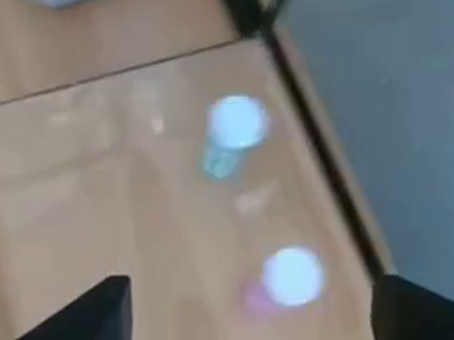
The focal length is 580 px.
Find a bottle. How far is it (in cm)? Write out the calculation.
Position in the image: (236, 117)
Endpoints: (207, 134), (261, 141)
Span in the image = √((261 - 207)² + (141 - 134)²) = 54 px
True span ≈ 2.7 cm
Depth = focal length × true span / span in the image = 580 × 2.7 / 54 = 29.0 cm
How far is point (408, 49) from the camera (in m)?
1.458
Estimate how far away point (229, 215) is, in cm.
33.8
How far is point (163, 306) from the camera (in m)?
0.317
